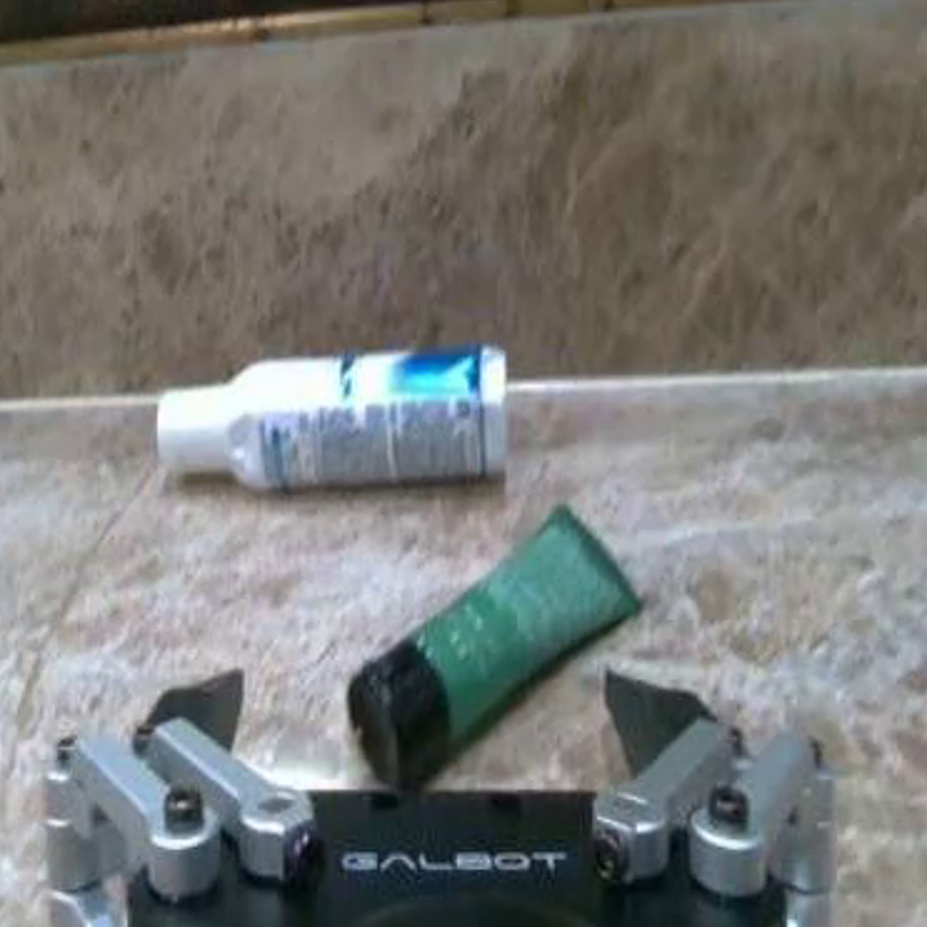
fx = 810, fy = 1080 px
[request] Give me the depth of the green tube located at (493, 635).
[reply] about 226 millimeters
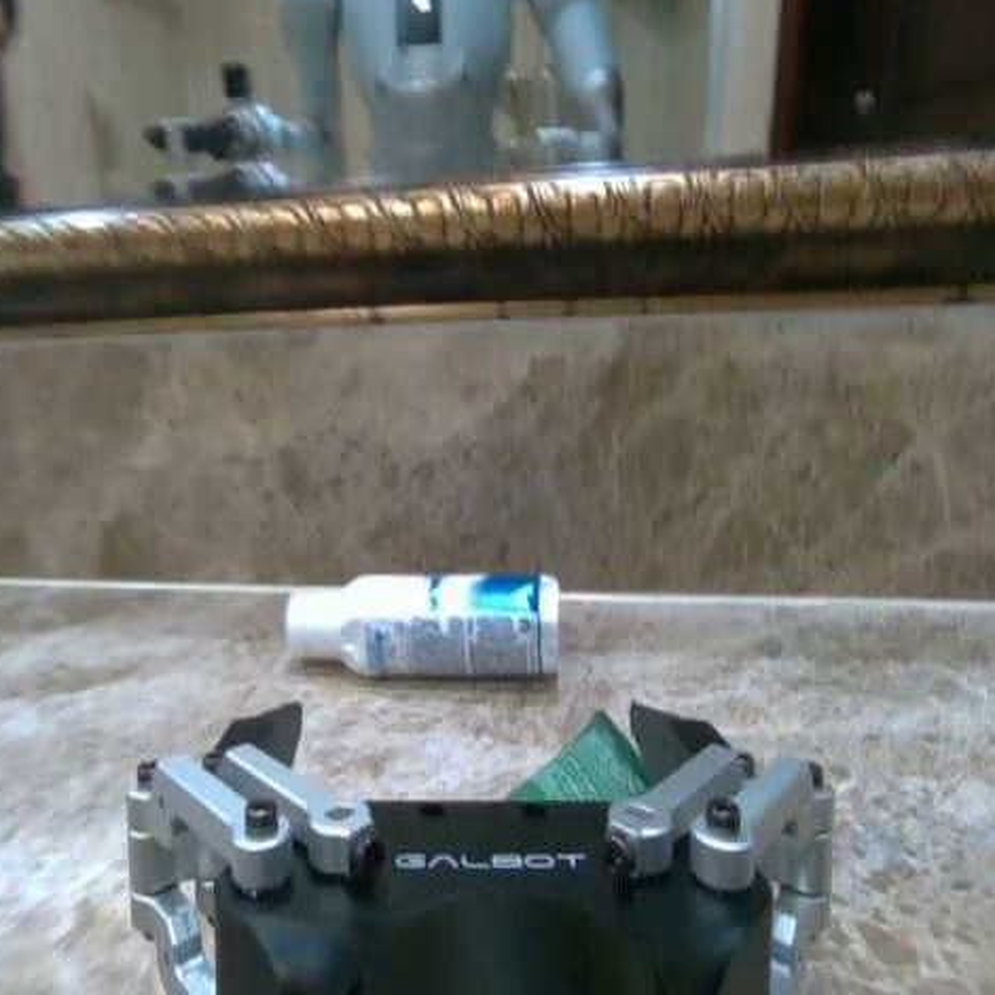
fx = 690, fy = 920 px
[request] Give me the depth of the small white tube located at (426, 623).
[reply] about 341 millimeters
